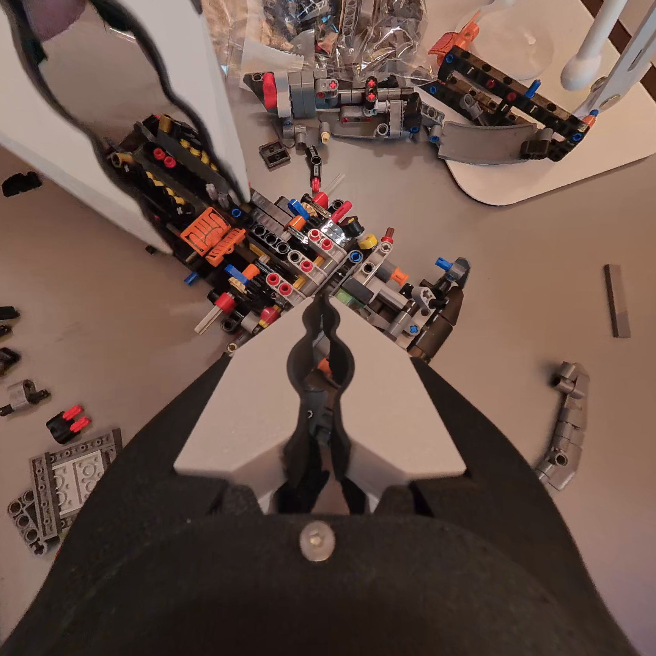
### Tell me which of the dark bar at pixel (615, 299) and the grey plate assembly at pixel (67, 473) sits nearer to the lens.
The grey plate assembly is nearer.

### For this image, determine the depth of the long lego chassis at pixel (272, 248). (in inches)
Somewhere near 6.4in.

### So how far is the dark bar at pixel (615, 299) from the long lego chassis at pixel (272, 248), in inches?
Estimated: 8.5in.

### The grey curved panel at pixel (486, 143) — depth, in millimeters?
207mm from the camera.

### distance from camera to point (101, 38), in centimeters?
22.3cm or so.

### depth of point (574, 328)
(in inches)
Estimated at 7.7in.

